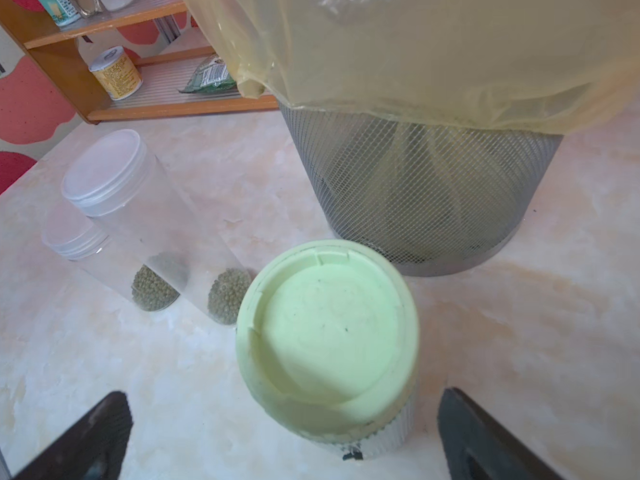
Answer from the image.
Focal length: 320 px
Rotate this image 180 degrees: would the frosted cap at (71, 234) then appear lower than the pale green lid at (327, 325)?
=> Yes
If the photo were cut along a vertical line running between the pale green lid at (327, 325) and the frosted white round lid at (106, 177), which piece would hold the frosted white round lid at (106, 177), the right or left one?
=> Left
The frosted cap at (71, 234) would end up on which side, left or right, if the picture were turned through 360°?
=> Left
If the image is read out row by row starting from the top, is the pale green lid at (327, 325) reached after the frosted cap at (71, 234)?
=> Yes
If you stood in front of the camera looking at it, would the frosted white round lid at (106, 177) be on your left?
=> No
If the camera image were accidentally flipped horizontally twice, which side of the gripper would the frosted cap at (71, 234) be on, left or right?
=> Left
